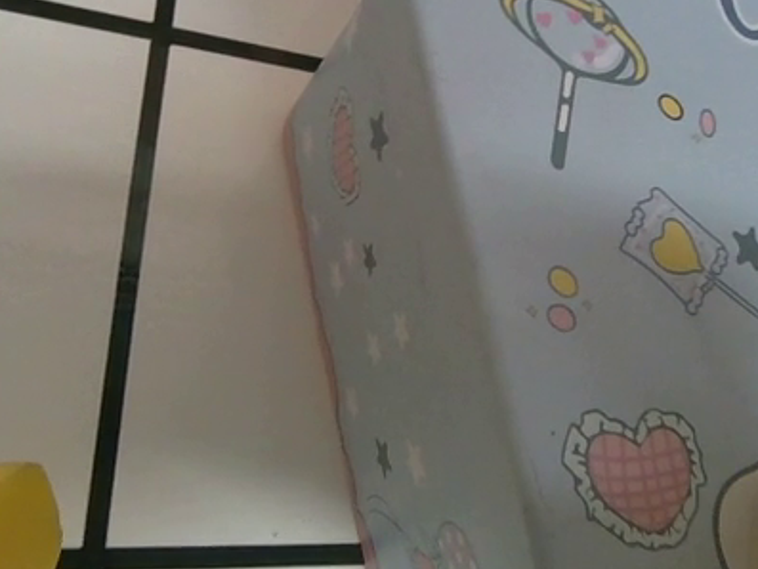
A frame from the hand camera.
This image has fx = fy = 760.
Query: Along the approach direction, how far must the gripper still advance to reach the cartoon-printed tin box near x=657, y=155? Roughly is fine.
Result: 3 cm.
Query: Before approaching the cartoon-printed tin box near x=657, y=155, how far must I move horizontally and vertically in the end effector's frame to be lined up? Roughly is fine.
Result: 3 cm to the right, 4 cm up.
